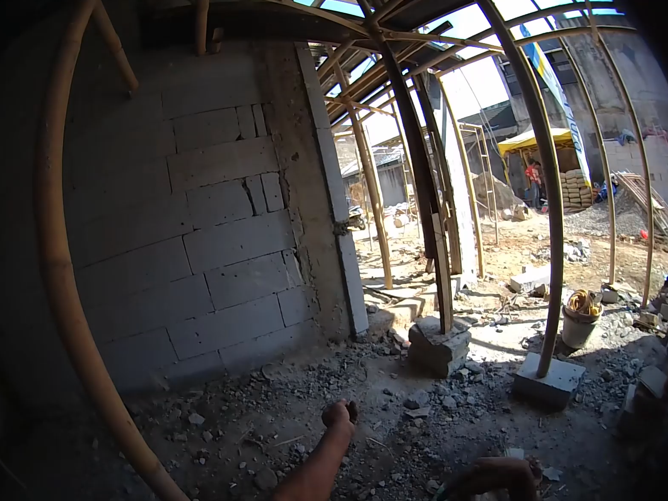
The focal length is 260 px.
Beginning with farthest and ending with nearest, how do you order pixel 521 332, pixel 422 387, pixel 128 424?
pixel 521 332, pixel 422 387, pixel 128 424

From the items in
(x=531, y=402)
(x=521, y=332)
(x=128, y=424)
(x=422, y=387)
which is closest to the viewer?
(x=128, y=424)

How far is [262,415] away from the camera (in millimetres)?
1039

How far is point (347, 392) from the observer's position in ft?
3.83

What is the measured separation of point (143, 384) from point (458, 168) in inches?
107.19

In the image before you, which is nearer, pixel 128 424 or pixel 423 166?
pixel 128 424

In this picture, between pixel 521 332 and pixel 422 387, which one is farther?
pixel 521 332

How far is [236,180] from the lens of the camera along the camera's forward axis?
1.18 metres

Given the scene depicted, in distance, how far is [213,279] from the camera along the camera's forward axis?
3.758 feet

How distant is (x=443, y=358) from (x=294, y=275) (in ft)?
2.85

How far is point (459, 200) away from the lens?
1988 mm

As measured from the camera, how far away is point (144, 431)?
794 millimetres

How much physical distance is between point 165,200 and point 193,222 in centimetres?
18.1

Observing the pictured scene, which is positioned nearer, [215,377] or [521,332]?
[215,377]

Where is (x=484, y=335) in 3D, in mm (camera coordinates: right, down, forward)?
(986, 527, 1432)

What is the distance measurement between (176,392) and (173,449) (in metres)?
0.38

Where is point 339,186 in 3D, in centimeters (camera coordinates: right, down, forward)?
(3.5, -34.7, 138.7)

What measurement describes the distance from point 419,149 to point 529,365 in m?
1.11

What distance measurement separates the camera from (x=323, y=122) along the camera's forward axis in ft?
4.38

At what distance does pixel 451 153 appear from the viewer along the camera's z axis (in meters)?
2.00

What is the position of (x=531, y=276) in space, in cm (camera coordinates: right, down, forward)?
(178.3, 20.2, 185.3)

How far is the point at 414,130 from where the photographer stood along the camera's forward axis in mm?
1067

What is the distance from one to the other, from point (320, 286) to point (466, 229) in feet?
4.69
